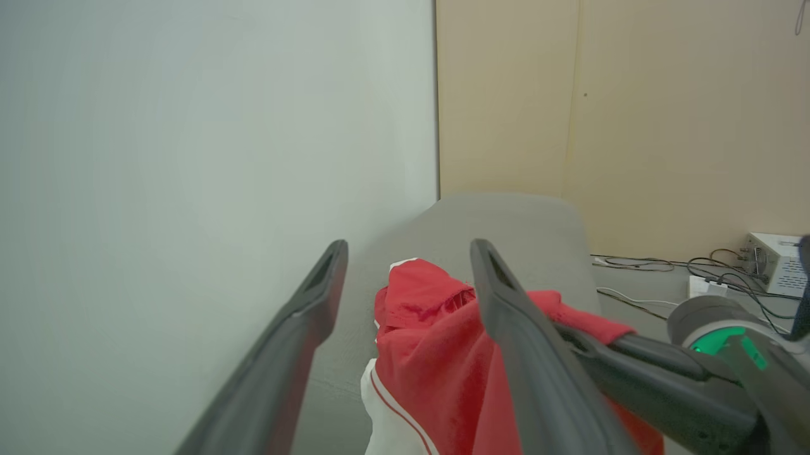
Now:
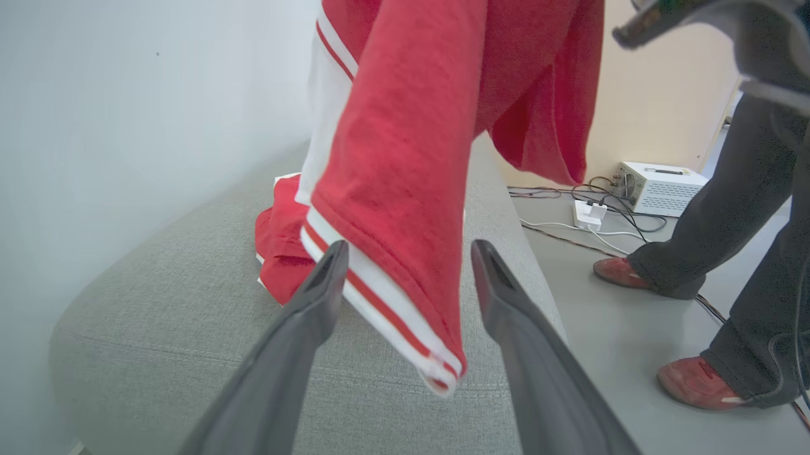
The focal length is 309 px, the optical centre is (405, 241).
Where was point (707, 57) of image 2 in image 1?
out of view
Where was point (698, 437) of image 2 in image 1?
out of view
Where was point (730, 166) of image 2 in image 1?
out of view
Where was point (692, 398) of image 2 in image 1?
out of view
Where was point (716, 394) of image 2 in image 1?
out of view
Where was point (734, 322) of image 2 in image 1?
out of view
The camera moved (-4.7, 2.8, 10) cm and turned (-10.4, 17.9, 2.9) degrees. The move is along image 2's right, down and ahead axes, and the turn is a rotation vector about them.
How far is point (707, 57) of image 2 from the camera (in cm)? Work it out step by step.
Match in image 1: out of view, so can't triangulate
Depth by eye ~ 110.7 cm
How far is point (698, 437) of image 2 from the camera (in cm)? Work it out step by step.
Match in image 1: out of view, so can't triangulate
Depth by eye ~ 50.3 cm
